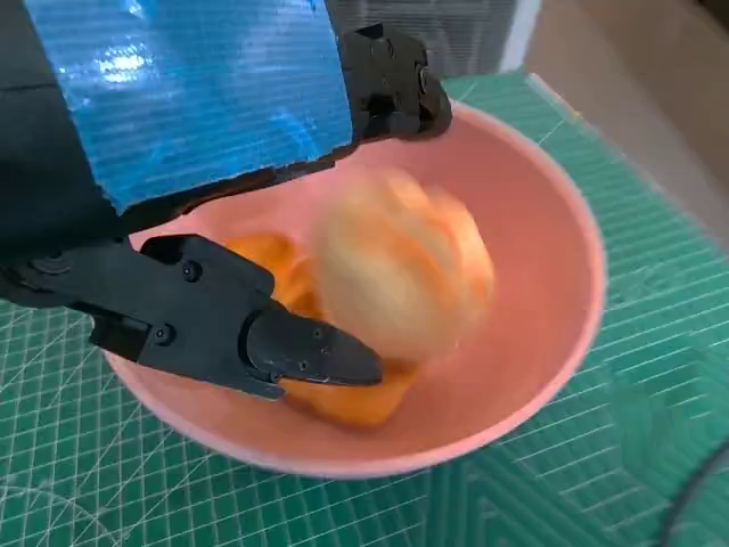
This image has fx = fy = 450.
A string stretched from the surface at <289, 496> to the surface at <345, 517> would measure 0.027 m.
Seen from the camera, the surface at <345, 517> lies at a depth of 0.199 m.
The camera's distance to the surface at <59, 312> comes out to 0.262 m.
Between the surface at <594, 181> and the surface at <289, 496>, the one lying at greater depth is the surface at <594, 181>.
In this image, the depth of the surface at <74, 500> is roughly 0.200 m.
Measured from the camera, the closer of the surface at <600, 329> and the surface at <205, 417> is the surface at <205, 417>.
